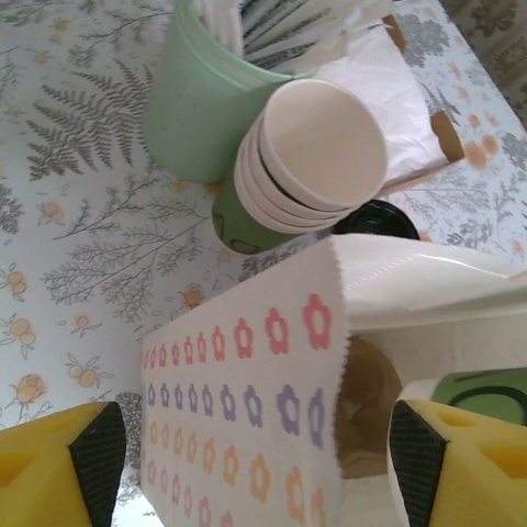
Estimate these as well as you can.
Prompt: Quick one: fingertip distance to the mint-green holder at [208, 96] (inches)?
Response: ~9.7in

Prompt: Compared with the jaws, is the black lid on the left or the right?
Response: right

Prompt: Approach-axis distance from fingertips to the black lid, please. Report lengths in inches.
Response: ~13.5in

